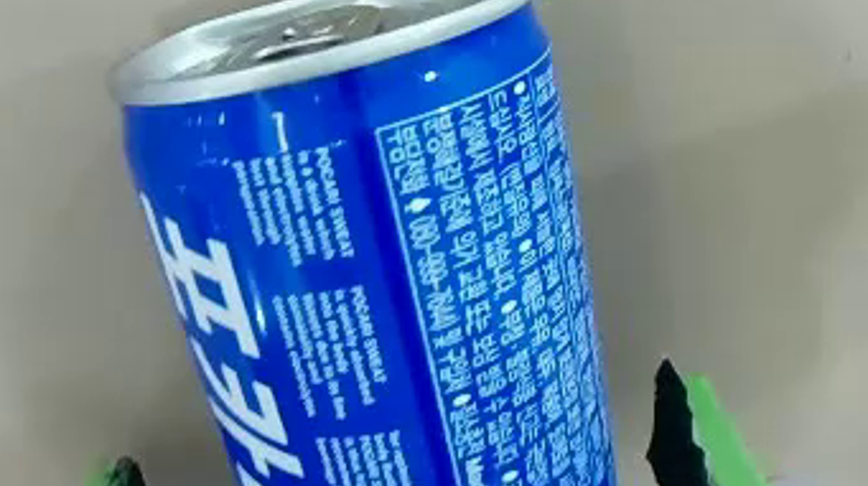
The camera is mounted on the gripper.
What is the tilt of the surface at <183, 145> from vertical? 52 degrees
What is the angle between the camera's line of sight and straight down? 23 degrees
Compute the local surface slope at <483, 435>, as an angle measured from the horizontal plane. 15 degrees
